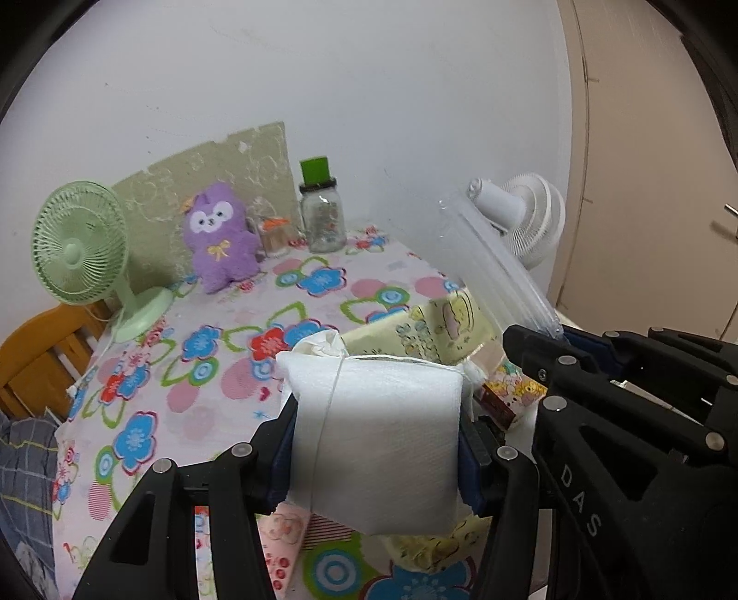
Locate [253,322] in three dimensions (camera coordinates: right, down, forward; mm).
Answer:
(-175, 0, 393)

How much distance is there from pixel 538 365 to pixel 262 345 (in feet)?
1.089

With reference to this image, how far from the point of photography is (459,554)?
14.8 centimetres

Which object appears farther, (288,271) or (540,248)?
(540,248)

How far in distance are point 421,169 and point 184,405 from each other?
731 millimetres

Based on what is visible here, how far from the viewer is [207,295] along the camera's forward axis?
1.573 ft

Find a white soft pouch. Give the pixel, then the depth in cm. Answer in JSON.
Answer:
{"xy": [377, 438], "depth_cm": 8.6}

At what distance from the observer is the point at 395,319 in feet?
0.697

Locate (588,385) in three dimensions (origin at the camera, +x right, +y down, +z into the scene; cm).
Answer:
(6.6, 1.9, 6.7)

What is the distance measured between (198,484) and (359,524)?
52 millimetres

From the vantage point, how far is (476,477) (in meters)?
0.068

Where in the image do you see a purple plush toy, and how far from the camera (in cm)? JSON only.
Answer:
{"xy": [220, 237], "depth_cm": 45.6}

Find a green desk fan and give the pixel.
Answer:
(80,244)

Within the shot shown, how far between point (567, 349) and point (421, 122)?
72.0cm

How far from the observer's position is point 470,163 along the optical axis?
0.705 m

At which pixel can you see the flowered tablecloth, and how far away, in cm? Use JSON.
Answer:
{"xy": [295, 295], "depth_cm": 43.6}

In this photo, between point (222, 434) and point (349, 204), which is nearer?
point (222, 434)

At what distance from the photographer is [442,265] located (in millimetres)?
884

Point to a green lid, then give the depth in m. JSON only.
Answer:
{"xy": [314, 170], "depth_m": 0.453}

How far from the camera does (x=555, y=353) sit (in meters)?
0.096

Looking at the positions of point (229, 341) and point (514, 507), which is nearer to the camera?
point (514, 507)

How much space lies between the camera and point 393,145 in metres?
0.602
